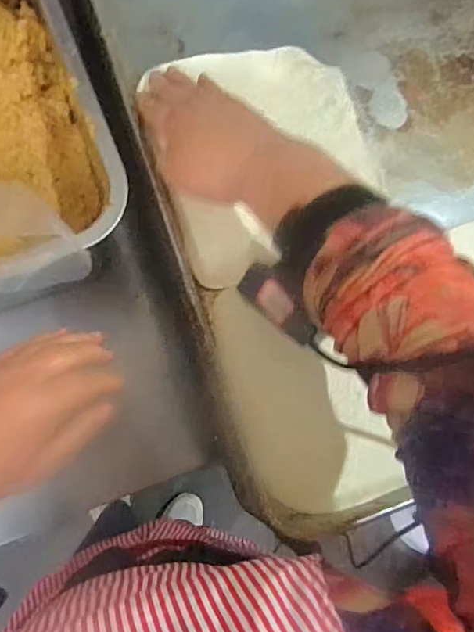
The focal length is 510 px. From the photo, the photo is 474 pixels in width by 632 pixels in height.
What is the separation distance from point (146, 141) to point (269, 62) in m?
0.144

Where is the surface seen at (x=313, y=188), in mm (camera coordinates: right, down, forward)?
(45, -73, 326)

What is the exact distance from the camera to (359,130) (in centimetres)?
48.1

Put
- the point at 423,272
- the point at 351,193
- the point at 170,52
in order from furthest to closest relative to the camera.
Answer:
the point at 170,52, the point at 351,193, the point at 423,272

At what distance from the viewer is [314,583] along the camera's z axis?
23.0 centimetres

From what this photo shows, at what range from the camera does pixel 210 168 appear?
0.358m

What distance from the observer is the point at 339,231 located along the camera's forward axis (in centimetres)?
30.6

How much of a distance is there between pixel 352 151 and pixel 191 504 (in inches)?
38.81

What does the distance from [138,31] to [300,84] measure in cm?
14.6

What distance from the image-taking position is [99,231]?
15.39 inches

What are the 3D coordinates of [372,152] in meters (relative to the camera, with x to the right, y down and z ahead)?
(0.118, -0.137, 0.479)

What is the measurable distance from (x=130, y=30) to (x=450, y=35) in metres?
0.295

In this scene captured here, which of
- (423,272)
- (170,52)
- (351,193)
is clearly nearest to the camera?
(423,272)

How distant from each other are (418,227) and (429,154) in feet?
0.732

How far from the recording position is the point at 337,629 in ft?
0.673

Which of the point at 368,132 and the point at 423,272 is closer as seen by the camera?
the point at 423,272

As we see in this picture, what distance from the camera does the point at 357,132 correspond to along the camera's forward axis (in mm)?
480

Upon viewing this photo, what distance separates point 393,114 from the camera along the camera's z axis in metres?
0.493

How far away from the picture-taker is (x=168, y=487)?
3.968ft

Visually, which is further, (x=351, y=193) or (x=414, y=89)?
(x=414, y=89)

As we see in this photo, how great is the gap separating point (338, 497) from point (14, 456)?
0.249 m

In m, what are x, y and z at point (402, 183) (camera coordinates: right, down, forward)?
(0.146, -0.111, 0.481)
